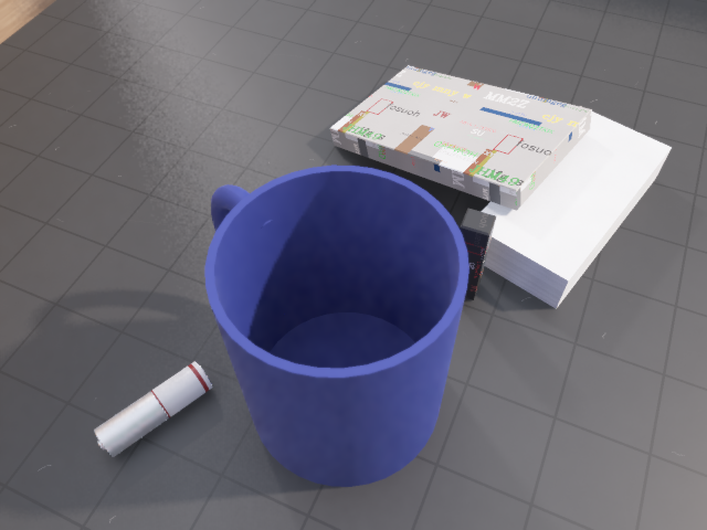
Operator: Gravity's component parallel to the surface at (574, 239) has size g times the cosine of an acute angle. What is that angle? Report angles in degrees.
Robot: 90
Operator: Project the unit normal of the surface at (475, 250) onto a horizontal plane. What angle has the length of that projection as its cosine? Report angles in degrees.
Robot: 0
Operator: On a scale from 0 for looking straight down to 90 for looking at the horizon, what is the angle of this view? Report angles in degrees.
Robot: 36
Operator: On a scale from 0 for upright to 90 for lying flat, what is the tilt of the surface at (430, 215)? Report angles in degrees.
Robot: 0
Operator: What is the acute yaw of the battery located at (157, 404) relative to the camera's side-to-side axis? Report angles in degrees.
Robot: 40
